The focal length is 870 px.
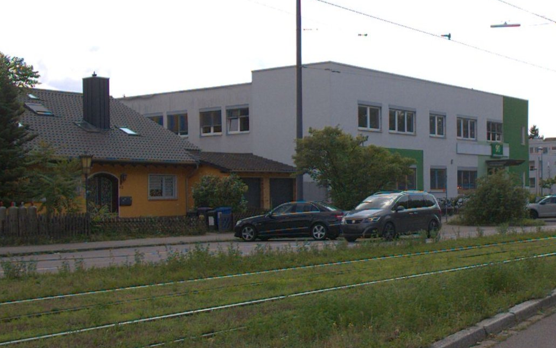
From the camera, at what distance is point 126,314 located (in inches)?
440

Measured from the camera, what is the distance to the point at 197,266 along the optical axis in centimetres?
1745

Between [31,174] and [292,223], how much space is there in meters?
9.96

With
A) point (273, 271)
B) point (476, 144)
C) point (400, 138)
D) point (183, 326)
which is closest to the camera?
point (183, 326)

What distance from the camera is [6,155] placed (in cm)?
3410

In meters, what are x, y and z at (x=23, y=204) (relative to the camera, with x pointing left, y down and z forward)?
(9.50, 1.10, 33.46)

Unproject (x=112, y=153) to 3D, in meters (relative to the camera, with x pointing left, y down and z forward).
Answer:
(8.14, -0.93, 43.59)

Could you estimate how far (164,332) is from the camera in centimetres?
976

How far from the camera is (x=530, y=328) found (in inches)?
363

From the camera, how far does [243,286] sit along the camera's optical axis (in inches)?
557

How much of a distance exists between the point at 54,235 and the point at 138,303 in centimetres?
2063

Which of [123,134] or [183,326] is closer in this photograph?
[183,326]

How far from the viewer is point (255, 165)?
48797 mm

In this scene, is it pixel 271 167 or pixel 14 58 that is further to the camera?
pixel 271 167

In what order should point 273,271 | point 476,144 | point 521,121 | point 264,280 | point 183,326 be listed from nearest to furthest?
point 183,326, point 264,280, point 273,271, point 476,144, point 521,121

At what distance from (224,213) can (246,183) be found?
178 centimetres

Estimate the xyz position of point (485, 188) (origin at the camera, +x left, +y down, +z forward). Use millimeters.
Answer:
(-11396, 759, 47097)

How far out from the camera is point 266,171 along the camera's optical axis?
47.6 m

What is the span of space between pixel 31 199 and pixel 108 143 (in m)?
10.4

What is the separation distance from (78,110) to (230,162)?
357 inches

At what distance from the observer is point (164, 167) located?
1845 inches

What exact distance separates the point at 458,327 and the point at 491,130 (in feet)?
209

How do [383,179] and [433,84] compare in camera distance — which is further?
[433,84]
